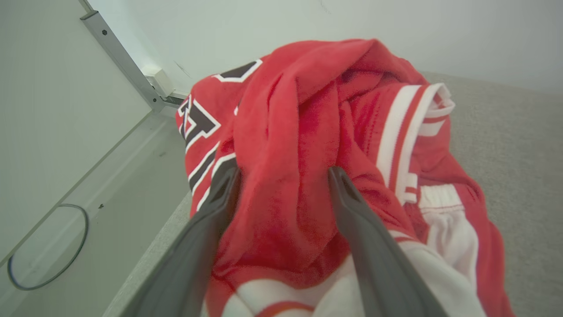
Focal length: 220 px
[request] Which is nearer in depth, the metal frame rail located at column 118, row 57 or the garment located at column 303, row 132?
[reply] garment
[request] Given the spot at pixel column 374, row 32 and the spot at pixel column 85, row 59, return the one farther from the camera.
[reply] spot at pixel column 85, row 59
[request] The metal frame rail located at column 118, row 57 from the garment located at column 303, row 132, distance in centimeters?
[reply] 70.7
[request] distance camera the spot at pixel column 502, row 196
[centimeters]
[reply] 14.0
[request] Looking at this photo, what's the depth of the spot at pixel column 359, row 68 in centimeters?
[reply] 11.4
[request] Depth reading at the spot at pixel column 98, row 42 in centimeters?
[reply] 52.0
